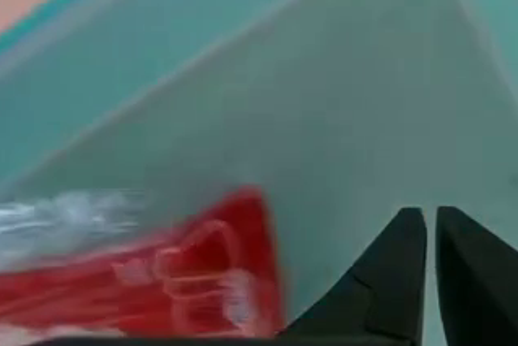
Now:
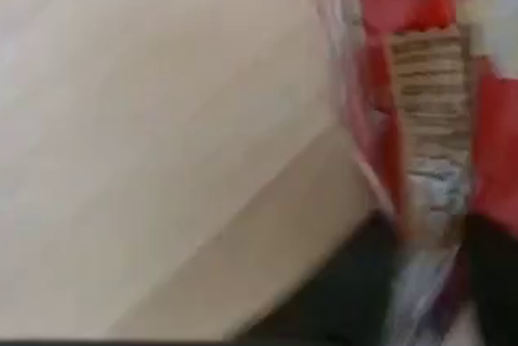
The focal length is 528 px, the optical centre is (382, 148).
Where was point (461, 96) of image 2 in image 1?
out of view
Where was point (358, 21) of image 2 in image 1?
out of view
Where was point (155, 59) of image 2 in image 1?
out of view
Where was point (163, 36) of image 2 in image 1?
out of view
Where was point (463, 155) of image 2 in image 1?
out of view
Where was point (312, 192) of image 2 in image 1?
out of view
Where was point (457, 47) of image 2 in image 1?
out of view
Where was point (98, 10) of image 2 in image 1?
out of view
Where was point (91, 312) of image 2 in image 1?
out of view
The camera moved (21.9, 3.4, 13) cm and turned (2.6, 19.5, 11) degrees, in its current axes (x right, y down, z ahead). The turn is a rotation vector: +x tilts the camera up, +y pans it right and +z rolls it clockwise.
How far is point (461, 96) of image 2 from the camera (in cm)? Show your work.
Same point in image 1: out of view, so can't triangulate
Depth by eye ≈ 9.8 cm
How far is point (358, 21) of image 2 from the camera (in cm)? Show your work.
Same point in image 1: out of view, so can't triangulate
Depth by eye ≈ 9.4 cm
